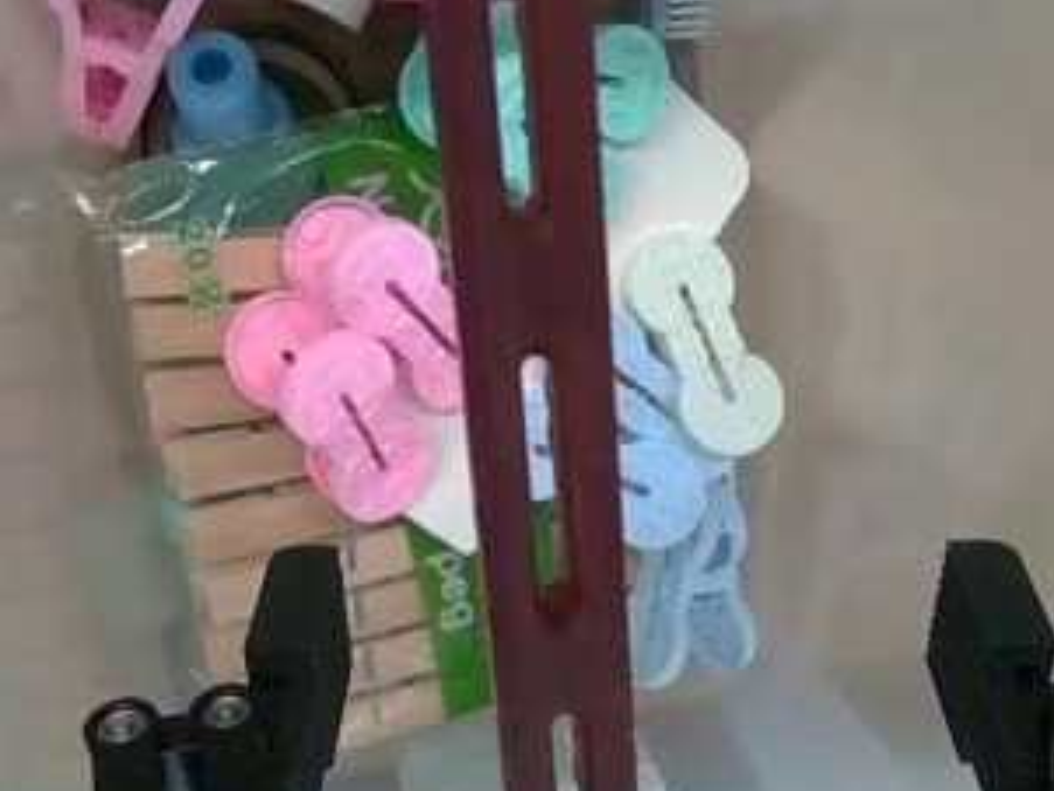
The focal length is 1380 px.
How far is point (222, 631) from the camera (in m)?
0.305
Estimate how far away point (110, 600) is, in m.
0.348
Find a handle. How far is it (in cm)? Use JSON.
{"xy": [534, 302], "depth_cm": 15.7}
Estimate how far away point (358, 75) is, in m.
0.309
